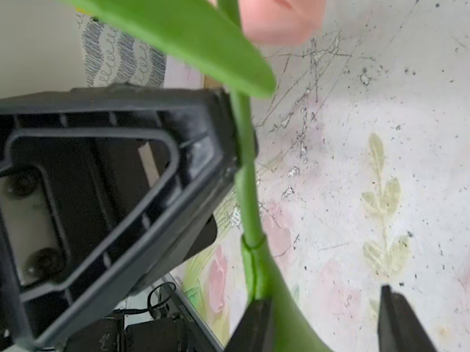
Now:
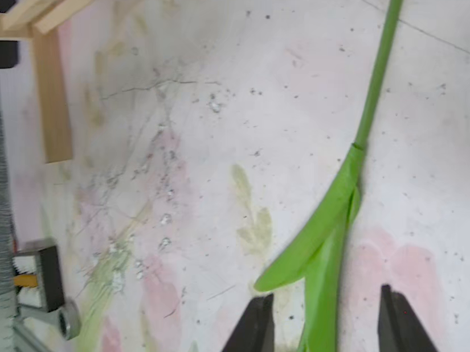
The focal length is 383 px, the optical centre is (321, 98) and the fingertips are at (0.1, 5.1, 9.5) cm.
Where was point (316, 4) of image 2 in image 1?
out of view
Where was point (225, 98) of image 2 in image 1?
[377, 73]
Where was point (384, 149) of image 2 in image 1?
out of view
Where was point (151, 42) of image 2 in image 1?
[315, 16]
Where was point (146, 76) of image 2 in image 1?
[303, 45]
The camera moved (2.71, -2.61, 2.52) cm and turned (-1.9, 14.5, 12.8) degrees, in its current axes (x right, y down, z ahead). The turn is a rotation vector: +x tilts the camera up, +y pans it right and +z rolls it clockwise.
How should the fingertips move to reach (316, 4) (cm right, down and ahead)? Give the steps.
In image 1: out of view, so can't triangulate
Estimated depth ≈ 19.4 cm
Right of the camera ≈ -0.3 cm
Down from the camera ≈ -4.4 cm
Offset = (right, down, depth) − fingertips = (-0.3, -4.4, 19.4) − (0.1, 5.1, 9.5) = (-0.4, -9.5, 9.9) cm
Would the fingertips close on that exact spot? no
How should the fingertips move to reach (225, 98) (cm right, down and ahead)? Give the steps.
In image 1: (377, 73)
Lens distortion: small
Without the rotation = (377, 73) rotated by (1.9, -14.5, -12.8) degrees = (272, 59)
Parallax in x = 272 − 225 = 47 px
Pixels from centre = 272 − 321 = -49 px
Depth = (focal length × move right − pixels from centre × move ahead) ÷ parallax = (383 × 2.71 − (-49) × 2.52) ÷ 47 = (1037.93 − (-123.48)) ÷ 47 = 1161.41 ÷ 47 = 24.7 cm
Right of the camera = (x − centre x) × depth ÷ focal length = (225 − 321) × 24.7 ÷ 383 = -6.2 cm
Down from the camera = (y − centre y) × depth ÷ focal length = (98 − 98) × 24.7 ÷ 383 = 0.0 cm
Offset = (right, down, depth) − fingertips = (-6.2, 0.0, 24.7) − (0.1, 5.1, 9.5) = (-6.3, -5.1, 15.2) cm
Would the fingertips close on that exact spot? no
